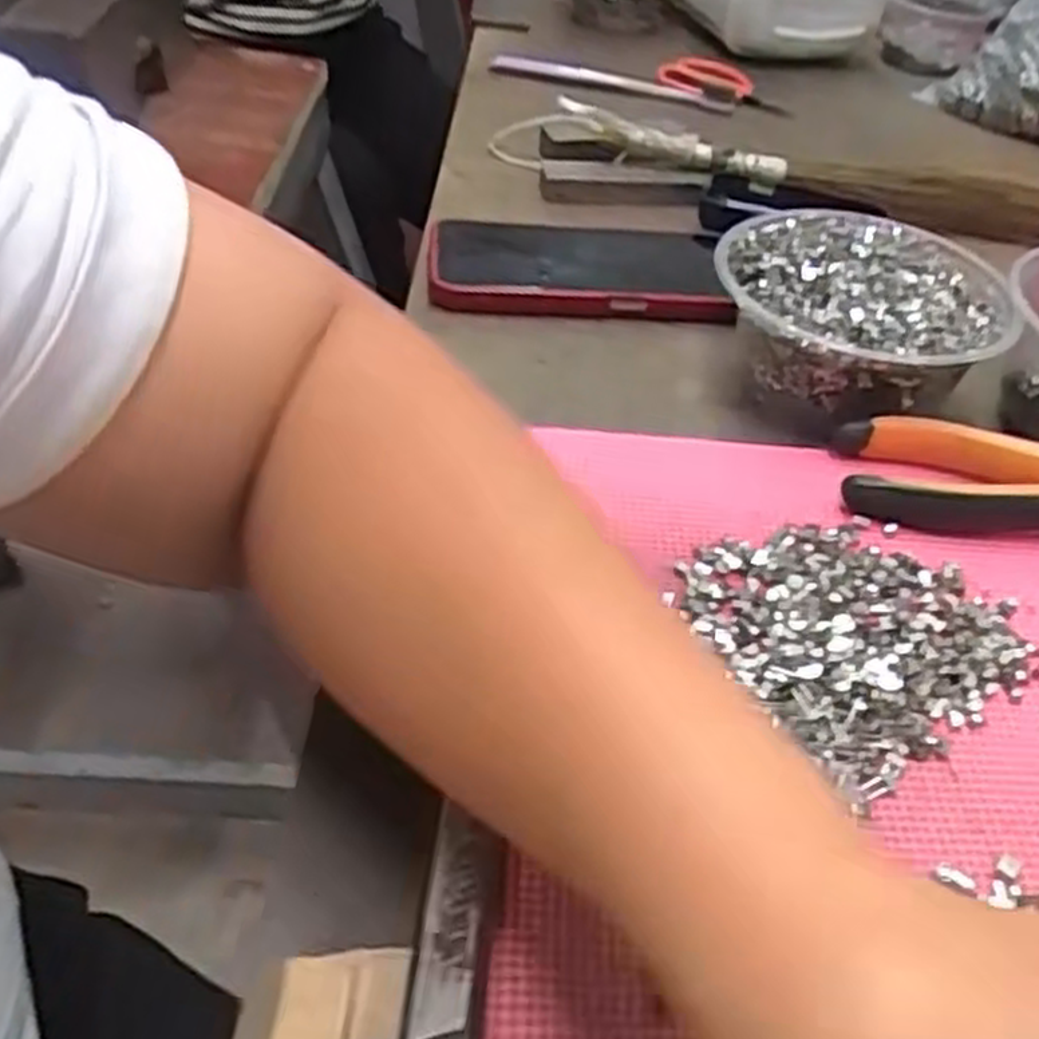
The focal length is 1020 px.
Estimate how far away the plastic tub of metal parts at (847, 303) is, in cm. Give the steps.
Endpoints: (736, 318), (1018, 320)
Physical size ≈ 12.9 cm
Size in pixels = √((1018 − 736)² + (320 − 318)²) = 282 px
Depth = focal length × physical size / size in pixels = 1020 × 12.9 / 282 = 46.7 cm
